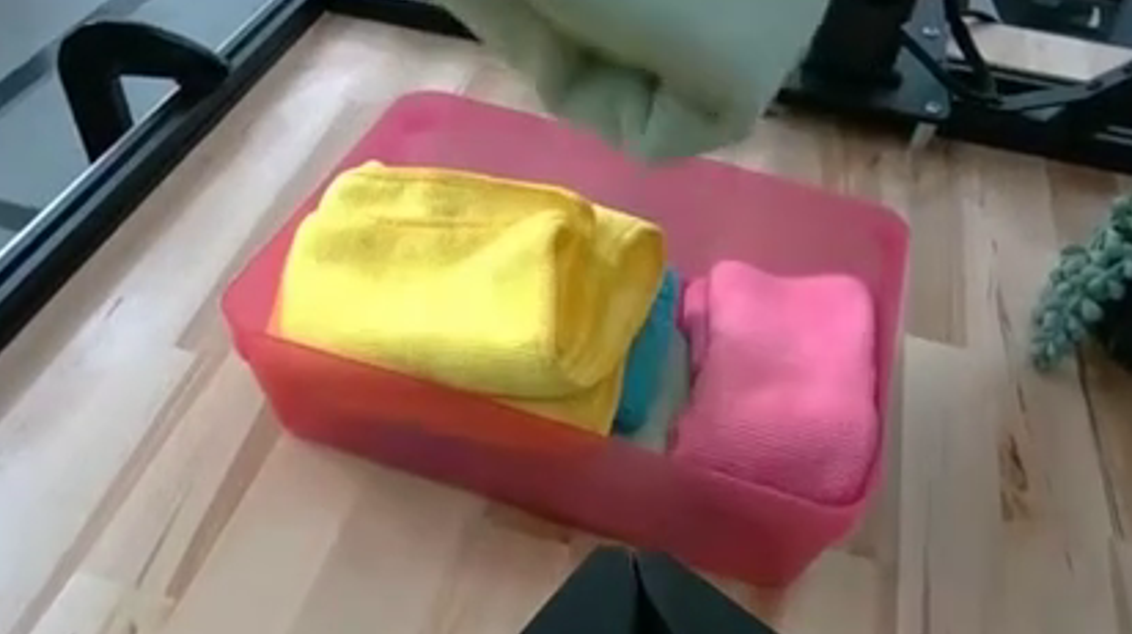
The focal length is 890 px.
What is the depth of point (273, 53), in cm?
56.9
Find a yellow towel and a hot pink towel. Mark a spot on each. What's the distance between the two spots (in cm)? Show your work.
Yellow towel: at (468, 281), depth ≈ 32.2 cm
Hot pink towel: at (781, 429), depth ≈ 32.3 cm
Offset in the image plane ≈ 12.5 cm
Depth offset = 32.3 - 32.2 = 0.1 cm
Straight-line distance = sqrt(offset in the image plane^2 + depth offset^2) = sqrt(12.5^2 + 0.1^2) = 12.5 cm
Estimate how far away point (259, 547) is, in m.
0.35
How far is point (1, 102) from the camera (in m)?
1.99
